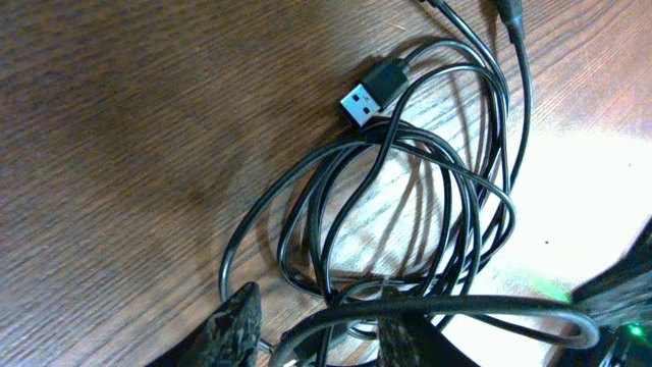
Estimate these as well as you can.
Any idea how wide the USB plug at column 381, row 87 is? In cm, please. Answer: around 1.5 cm
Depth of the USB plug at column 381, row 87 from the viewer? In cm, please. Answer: around 13.0 cm
